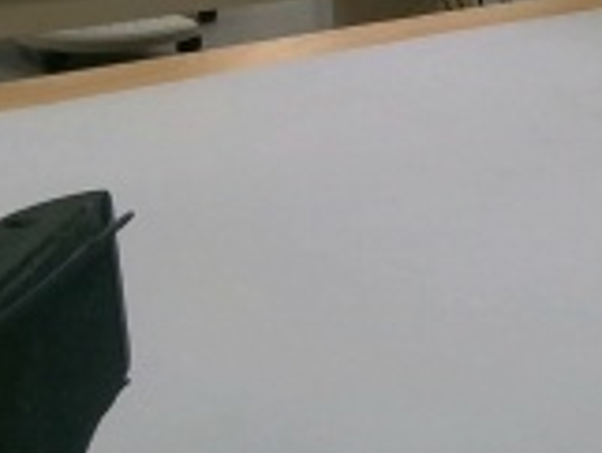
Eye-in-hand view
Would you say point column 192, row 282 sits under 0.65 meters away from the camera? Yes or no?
Yes.

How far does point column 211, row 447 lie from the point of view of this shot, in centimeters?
23.0 centimeters.

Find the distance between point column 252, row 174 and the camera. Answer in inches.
14.4 inches.

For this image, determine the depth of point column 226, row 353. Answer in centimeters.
26.3 centimeters.

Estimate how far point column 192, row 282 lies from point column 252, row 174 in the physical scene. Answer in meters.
0.082 meters.

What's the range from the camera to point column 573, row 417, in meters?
0.229 meters.

